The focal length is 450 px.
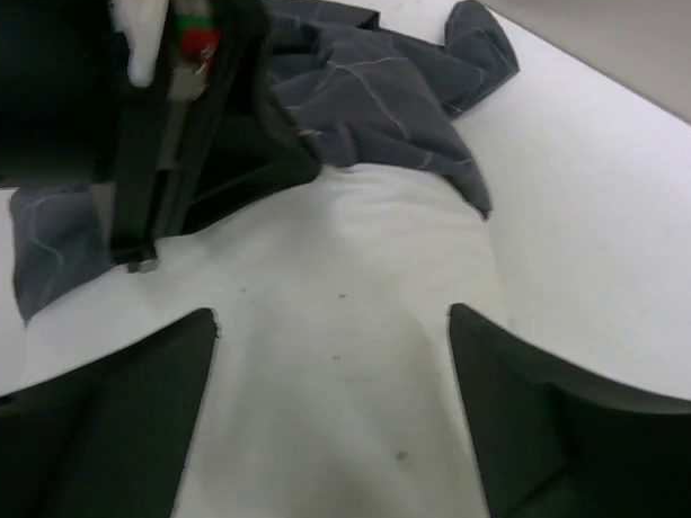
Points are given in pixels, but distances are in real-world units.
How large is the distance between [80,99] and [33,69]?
0.010 meters

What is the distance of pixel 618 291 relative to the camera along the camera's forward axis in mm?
352

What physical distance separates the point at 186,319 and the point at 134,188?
0.131 feet

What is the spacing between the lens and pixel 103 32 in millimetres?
104

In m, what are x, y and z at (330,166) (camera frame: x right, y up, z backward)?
(-0.007, 0.047, -0.224)

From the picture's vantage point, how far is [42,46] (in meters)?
0.100

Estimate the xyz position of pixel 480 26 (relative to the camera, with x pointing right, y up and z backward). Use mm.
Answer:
(138, 237, -449)

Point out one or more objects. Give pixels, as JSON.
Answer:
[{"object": "pillowcase", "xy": [378, 98]}]

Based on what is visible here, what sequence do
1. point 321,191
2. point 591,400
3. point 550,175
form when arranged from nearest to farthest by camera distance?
point 591,400
point 321,191
point 550,175

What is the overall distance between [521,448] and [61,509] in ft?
0.264

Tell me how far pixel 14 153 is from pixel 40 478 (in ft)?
0.260

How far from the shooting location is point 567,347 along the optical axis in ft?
1.106

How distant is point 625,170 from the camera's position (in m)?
0.398

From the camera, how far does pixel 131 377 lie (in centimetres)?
9.1

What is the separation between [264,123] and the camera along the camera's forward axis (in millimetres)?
156

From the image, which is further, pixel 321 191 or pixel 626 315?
pixel 626 315

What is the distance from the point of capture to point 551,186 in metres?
0.399

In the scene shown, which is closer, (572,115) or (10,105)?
(10,105)
